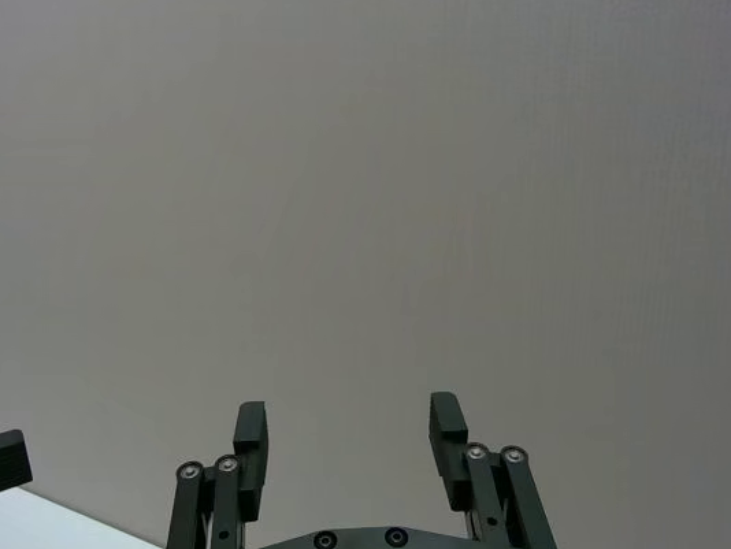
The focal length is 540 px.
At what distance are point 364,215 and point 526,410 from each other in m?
0.126

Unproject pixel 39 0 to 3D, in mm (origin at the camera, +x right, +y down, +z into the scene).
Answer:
(-224, -188, 350)

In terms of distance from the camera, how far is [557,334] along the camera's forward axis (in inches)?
10.08

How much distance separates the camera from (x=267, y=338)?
0.329 meters

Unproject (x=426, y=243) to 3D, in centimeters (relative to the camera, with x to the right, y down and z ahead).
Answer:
(3.0, -1.6, 27.4)

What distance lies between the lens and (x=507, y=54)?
0.783 ft

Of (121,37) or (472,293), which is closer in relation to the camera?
(472,293)

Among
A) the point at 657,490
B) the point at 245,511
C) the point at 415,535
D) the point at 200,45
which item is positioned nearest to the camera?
the point at 415,535

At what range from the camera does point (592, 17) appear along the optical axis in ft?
0.730

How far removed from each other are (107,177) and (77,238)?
0.059 meters

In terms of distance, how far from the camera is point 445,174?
26.2 centimetres

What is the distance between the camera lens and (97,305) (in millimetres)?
388

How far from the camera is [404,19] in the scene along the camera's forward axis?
25.4 cm

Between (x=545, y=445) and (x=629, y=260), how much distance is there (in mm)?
99

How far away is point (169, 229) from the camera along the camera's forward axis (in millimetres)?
344

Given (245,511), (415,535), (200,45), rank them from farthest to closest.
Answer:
(200,45), (245,511), (415,535)

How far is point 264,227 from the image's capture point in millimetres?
313

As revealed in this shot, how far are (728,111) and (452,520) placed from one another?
236 millimetres

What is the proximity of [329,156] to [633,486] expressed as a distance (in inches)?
8.54

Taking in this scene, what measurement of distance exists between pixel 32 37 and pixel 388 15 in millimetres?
270

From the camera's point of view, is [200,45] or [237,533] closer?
[237,533]

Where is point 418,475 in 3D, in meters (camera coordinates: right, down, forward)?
(0.029, 0.112, 0.304)

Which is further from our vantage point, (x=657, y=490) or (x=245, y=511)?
(x=657, y=490)
